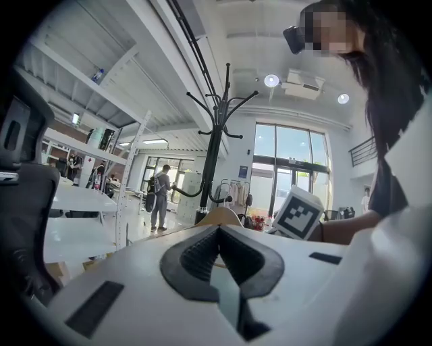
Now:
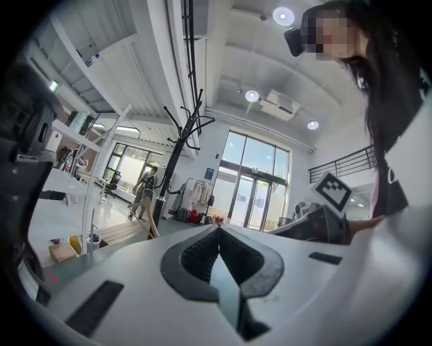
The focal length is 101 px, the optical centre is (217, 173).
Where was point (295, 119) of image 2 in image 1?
[323, 96]
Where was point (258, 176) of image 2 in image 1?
[297, 166]
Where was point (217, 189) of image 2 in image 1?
[253, 187]
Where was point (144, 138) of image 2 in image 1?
[173, 148]
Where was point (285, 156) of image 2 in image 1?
[322, 139]
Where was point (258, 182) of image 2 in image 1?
[297, 173]
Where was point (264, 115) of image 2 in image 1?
[289, 99]
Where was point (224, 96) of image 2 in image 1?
[242, 89]
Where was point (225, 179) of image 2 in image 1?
[260, 175]
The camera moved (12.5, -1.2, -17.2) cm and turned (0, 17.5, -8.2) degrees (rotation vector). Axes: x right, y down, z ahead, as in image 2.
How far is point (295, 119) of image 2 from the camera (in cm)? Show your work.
In image 1: (323, 96)
Lens distortion: too large to triangulate
Estimated depth ≈ 395.8 cm
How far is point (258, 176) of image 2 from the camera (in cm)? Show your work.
In image 1: (297, 166)
Lens distortion: too large to triangulate
Estimated depth ≈ 452.7 cm
